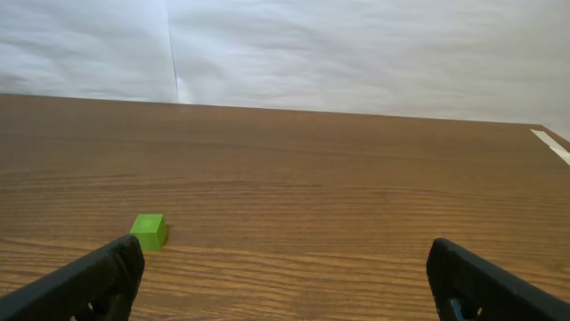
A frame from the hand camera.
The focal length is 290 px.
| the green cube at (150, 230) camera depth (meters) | 0.290 |
